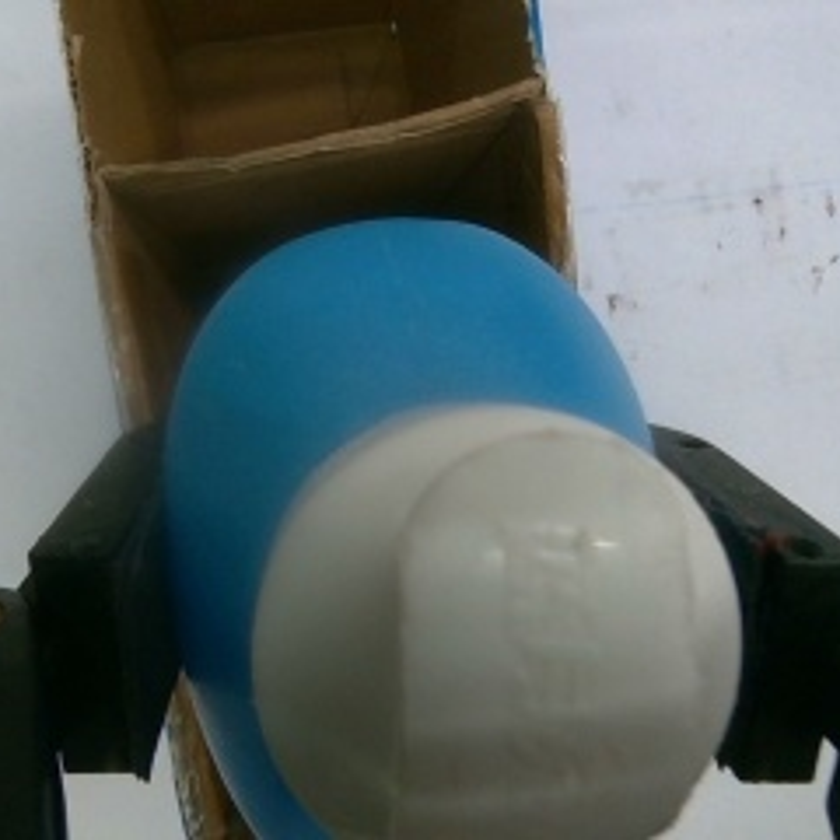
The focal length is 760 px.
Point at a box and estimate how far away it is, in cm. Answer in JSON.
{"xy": [288, 117], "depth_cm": 31.9}
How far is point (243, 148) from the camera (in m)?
0.319
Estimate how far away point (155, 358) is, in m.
0.183
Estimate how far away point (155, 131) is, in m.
0.252
